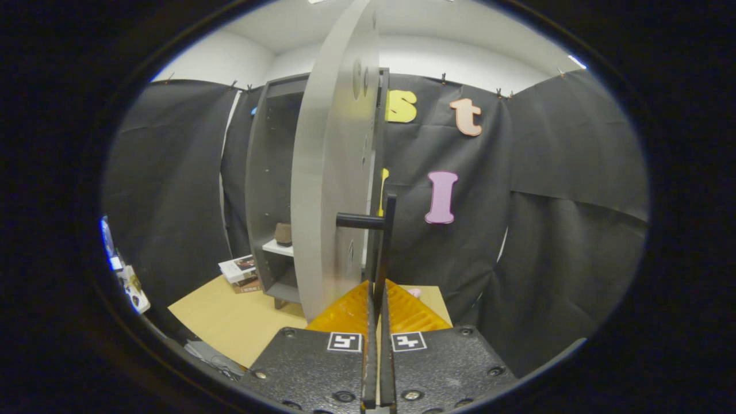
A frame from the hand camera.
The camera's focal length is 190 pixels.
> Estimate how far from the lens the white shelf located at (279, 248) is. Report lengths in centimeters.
roughly 53.8 cm
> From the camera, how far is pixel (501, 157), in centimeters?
roughly 80.5 cm
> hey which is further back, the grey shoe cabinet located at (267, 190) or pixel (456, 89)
pixel (456, 89)
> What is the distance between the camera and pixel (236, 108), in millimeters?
roughly 825 mm
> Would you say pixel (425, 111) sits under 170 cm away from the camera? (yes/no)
yes
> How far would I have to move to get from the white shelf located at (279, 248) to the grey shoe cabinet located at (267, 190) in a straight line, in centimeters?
roughly 22.6 cm
